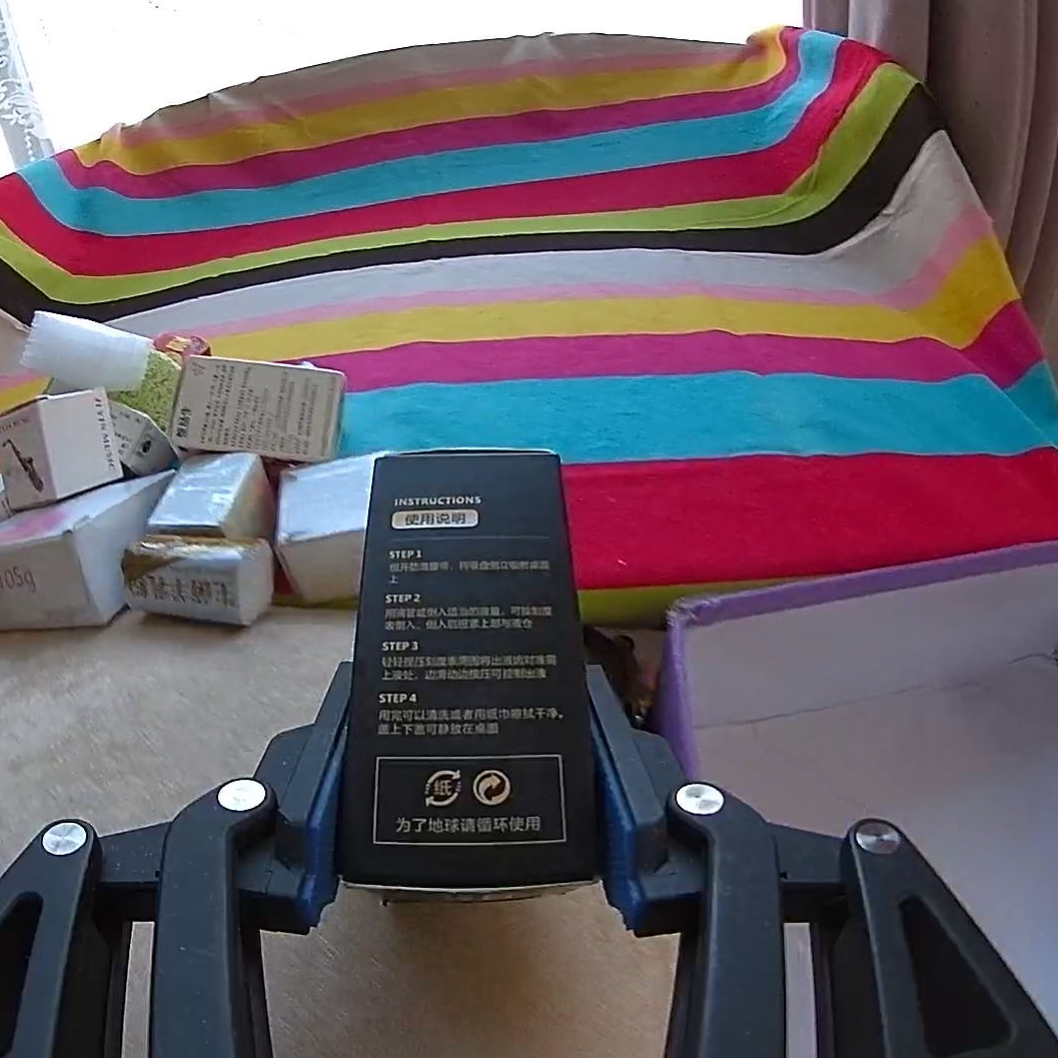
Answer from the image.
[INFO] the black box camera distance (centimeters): 9.6
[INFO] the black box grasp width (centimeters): 3.7
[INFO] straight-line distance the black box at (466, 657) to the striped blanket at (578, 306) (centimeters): 30.5
